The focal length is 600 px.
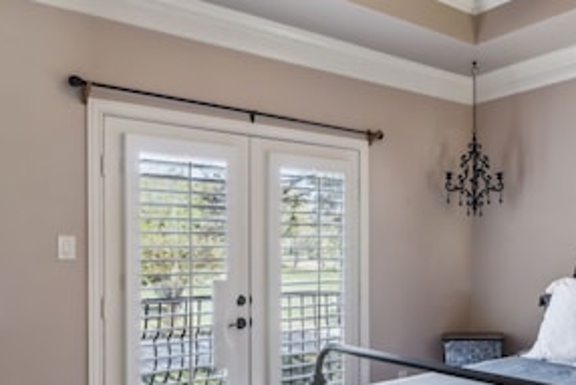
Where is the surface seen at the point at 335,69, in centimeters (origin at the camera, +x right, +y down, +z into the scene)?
(35, -82, 414)

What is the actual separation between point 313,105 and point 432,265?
1.48 metres

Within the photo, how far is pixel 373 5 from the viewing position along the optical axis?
3512 mm

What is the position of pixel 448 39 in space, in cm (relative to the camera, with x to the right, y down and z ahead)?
(105, -99, 384)

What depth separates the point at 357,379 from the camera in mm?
4025

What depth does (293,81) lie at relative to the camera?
400cm

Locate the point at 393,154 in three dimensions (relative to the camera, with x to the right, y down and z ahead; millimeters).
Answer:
(787, -277, 4325)

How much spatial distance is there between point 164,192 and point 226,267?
538mm

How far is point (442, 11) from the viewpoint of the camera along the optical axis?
376 centimetres

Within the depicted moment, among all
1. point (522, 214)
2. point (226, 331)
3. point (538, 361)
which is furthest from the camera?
point (522, 214)

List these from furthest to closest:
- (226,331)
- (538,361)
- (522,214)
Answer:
(522,214)
(226,331)
(538,361)

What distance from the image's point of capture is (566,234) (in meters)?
3.84

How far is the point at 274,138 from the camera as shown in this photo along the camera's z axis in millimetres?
3872

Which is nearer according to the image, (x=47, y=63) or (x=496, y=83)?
(x=47, y=63)

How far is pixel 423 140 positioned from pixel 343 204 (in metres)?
0.90

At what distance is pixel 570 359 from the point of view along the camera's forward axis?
9.28ft

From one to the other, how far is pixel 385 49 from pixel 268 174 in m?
1.21

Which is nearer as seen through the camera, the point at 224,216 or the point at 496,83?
the point at 224,216

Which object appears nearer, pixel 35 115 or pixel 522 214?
pixel 35 115

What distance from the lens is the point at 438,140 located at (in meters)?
4.55

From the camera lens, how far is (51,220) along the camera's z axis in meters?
3.27

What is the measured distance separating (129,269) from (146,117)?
82 centimetres

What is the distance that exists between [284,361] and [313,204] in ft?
3.35
